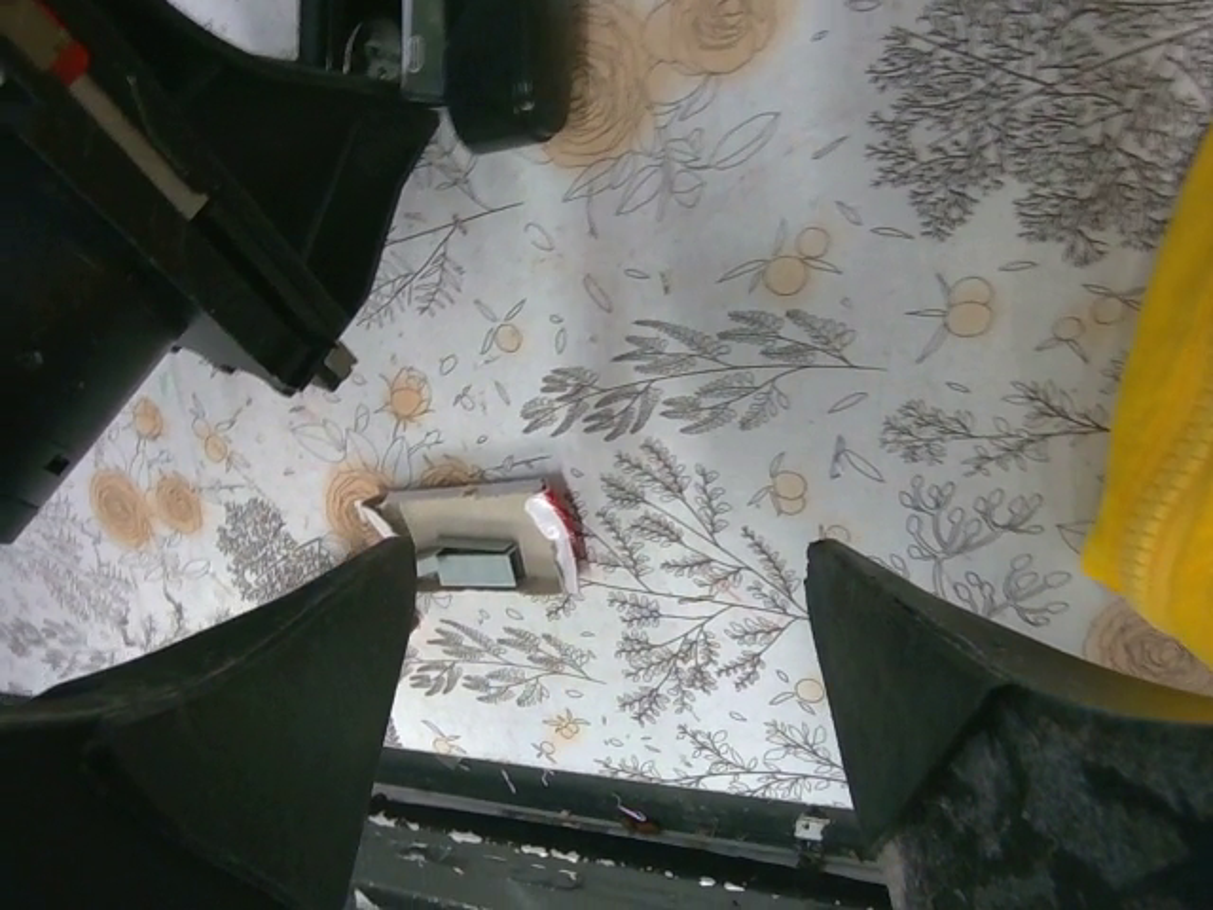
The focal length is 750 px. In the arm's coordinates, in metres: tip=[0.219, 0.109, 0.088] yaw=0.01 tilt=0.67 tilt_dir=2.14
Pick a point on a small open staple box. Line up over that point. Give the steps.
Small open staple box: pixel (474, 529)
Spot straight below the gripper: (721, 444)
Gap right in the image ≈ -0.088 m
Gap up in the image ≈ -0.041 m
Image right, in the arm's axes = (cos(yaw), sin(yaw)) = (cos(0.01), sin(0.01)) = (1.000, 0.010)
Image up, in the arm's axes = (-sin(yaw), cos(yaw)) = (-0.010, 1.000)
Move = gap right × image right + gap up × image up = -0.088 × (1.000, 0.010) + (-0.041) × (-0.010, 1.000) = (-0.088, -0.042) m
Goal = tip + move = (0.219, 0.109) + (-0.088, -0.042) = (0.131, 0.067) m
Distance to move = √((-0.088)² + (-0.042)²) = 0.098 m
Already lined up (within 0.02 m)? 0.098 ≥ 0.02, so no
